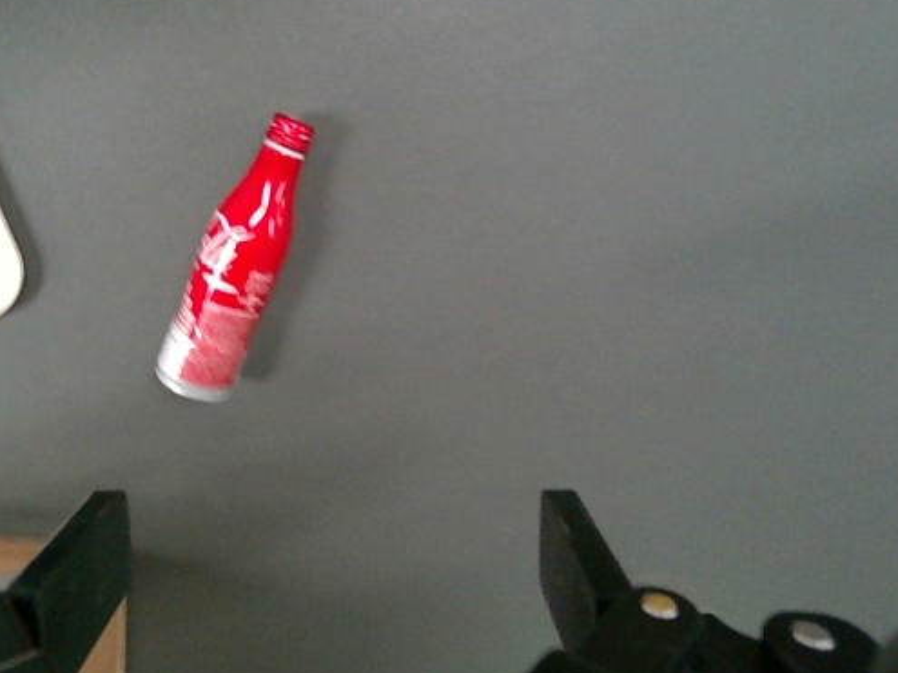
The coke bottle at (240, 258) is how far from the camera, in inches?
16.6 inches
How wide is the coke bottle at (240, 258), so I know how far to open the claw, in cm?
5.1 centimeters
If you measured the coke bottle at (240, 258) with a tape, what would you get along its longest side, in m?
0.190 meters
